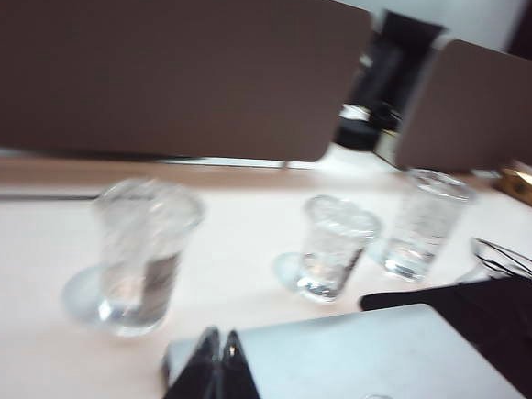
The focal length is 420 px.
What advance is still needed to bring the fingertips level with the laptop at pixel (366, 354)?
21.6 centimetres
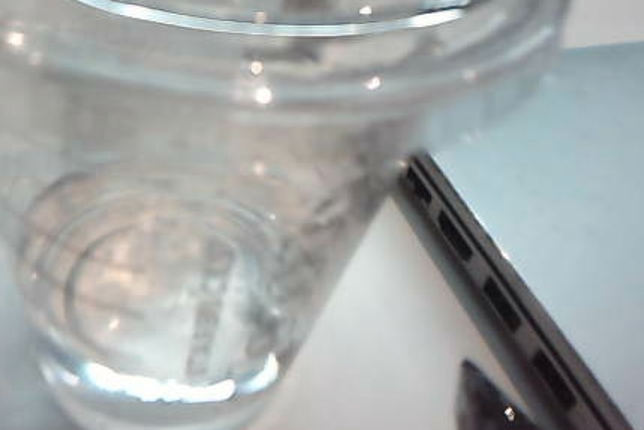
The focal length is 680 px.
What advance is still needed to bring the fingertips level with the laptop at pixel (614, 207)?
9.1 centimetres
